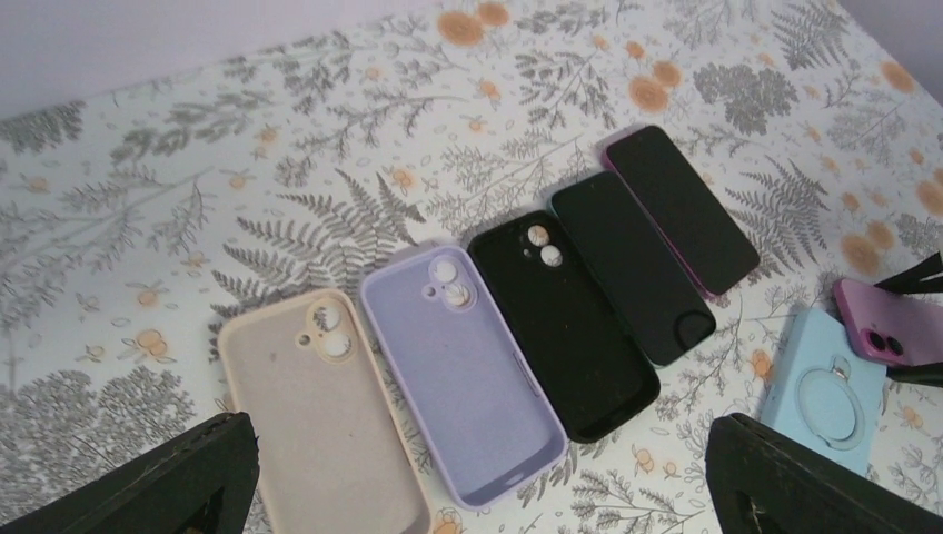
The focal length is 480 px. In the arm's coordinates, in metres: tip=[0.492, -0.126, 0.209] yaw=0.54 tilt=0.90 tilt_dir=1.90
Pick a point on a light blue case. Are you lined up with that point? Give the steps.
Light blue case: at (823, 399)
Spot straight below the gripper: (394, 471)
Error right in the picture ≈ 0.303 m
Error up in the picture ≈ 0.047 m
Picture right, in the arm's axes = (cos(yaw), sin(yaw)) = (cos(0.54), sin(0.54)) = (0.858, 0.514)
Picture up, in the arm's axes = (-sin(yaw), cos(yaw)) = (-0.514, 0.858)
Move = error right × picture right + error up × picture up = 0.303 × (0.858, 0.514) + 0.047 × (-0.514, 0.858) = (0.236, 0.196) m
Goal = tip + move = (0.492, -0.126) + (0.236, 0.196) = (0.728, 0.070) m
Distance to move = √(0.236² + 0.196²) = 0.307 m
Lined up (within 0.02 m)? 0.307 ≥ 0.02, so no
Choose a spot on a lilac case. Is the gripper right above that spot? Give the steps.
Lilac case: at (486, 419)
Spot straight below the gripper: (394, 471)
Error right in the picture ≈ 0.052 m
Error up in the picture ≈ 0.029 m
Picture right, in the arm's axes = (cos(yaw), sin(yaw)) = (cos(0.54), sin(0.54)) = (0.858, 0.514)
Picture up, in the arm's axes = (-sin(yaw), cos(yaw)) = (-0.514, 0.858)
Move = error right × picture right + error up × picture up = 0.052 × (0.858, 0.514) + 0.029 × (-0.514, 0.858) = (0.030, 0.052) m
Goal = tip + move = (0.492, -0.126) + (0.030, 0.052) = (0.522, -0.074) m
Distance to move = √(0.030² + 0.052²) = 0.060 m
Lined up (within 0.02 m)? 0.060 ≥ 0.02, so no
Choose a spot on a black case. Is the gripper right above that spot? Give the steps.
Black case: at (587, 362)
Spot straight below the gripper: (394, 471)
Error right in the picture ≈ 0.120 m
Error up in the picture ≈ 0.067 m
Picture right, in the arm's axes = (cos(yaw), sin(yaw)) = (cos(0.54), sin(0.54)) = (0.858, 0.514)
Picture up, in the arm's axes = (-sin(yaw), cos(yaw)) = (-0.514, 0.858)
Move = error right × picture right + error up × picture up = 0.120 × (0.858, 0.514) + 0.067 × (-0.514, 0.858) = (0.069, 0.119) m
Goal = tip + move = (0.492, -0.126) + (0.069, 0.119) = (0.561, -0.007) m
Distance to move = √(0.069² + 0.119²) = 0.138 m
Lined up (within 0.02 m)? 0.138 ≥ 0.02, so no
